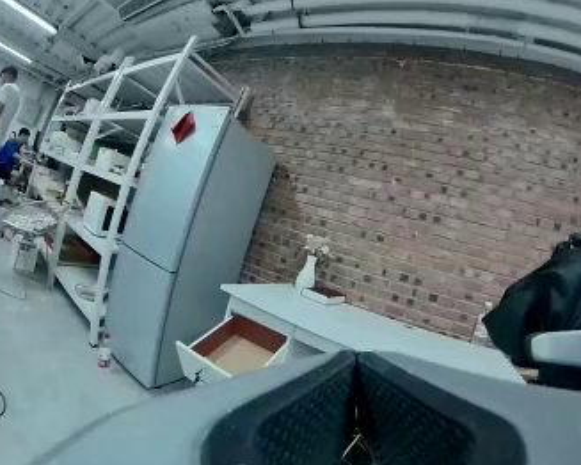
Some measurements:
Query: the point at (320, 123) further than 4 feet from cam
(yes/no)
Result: yes
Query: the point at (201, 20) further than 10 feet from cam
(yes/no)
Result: no
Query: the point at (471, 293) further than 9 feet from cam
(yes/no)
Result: no
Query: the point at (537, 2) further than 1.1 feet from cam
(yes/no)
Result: yes
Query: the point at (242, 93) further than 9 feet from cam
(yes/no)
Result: no
